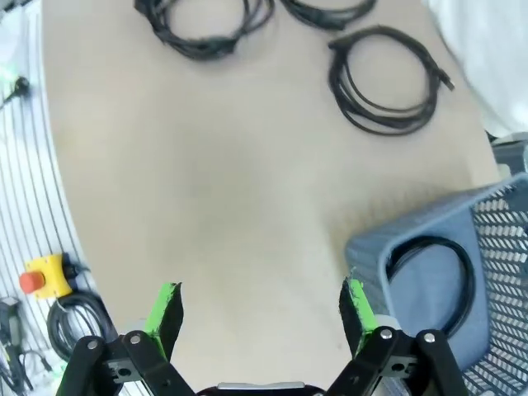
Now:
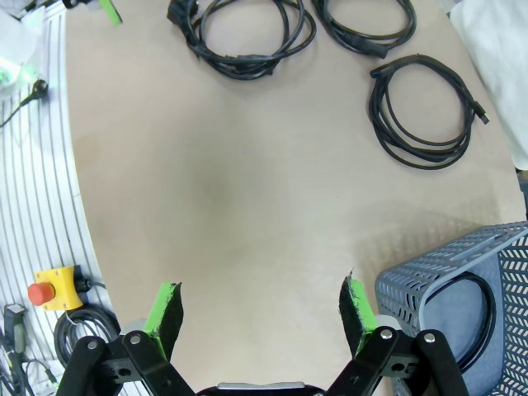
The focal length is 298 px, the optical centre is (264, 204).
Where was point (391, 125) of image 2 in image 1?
[352, 95]
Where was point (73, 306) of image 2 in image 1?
[63, 293]
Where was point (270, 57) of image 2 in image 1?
[231, 37]
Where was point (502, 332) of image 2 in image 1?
[484, 300]
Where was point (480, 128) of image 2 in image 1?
[446, 94]
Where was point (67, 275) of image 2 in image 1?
[55, 262]
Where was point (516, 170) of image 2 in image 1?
[487, 134]
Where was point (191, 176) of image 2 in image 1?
[160, 155]
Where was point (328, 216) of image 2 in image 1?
[293, 185]
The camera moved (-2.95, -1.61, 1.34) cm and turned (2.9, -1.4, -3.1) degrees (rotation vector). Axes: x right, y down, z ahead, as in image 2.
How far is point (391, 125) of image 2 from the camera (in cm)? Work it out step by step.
Same point in image 1: (352, 95)
Lens distortion: too large to triangulate
Depth ≈ 33.0 cm
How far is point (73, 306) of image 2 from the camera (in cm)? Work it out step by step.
Same point in image 1: (63, 293)
Lens distortion: too large to triangulate
Depth ≈ 40.6 cm
